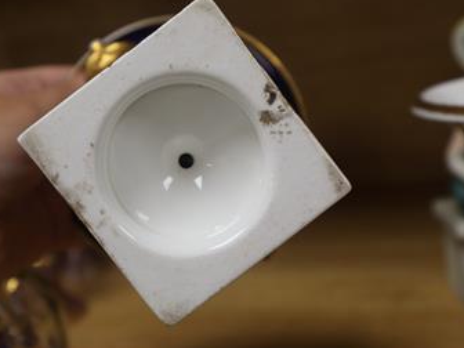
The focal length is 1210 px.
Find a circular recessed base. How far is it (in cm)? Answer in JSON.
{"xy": [185, 169], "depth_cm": 42.0}
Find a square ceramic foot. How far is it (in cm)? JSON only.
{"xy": [185, 162], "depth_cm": 42.1}
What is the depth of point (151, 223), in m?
0.413
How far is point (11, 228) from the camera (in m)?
0.549
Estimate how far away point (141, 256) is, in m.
0.402
